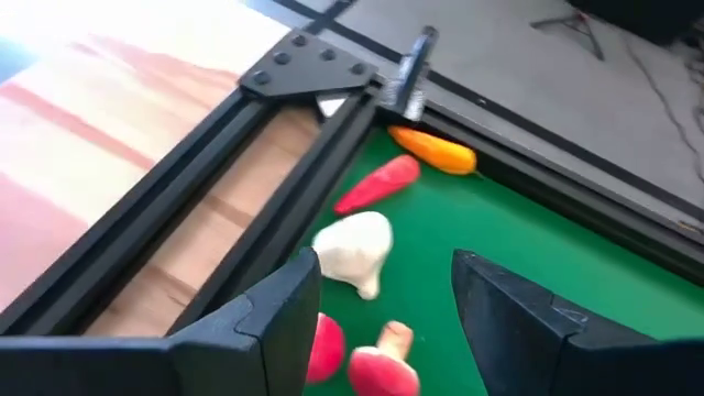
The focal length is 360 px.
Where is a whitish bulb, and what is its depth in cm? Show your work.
Pixel: (354, 250)
Edges: (312, 239), (385, 260)
Size in the image = sqrt((385 - 312)^2 + (260 - 239)^2) = 76 px
True size ≈ 3.5 cm
Distance = focal length * true size / size in the image = 360 * 3.5 / 76 = 16.6 cm
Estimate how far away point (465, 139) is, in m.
0.209
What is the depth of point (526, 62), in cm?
170.3
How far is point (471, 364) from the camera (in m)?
0.168
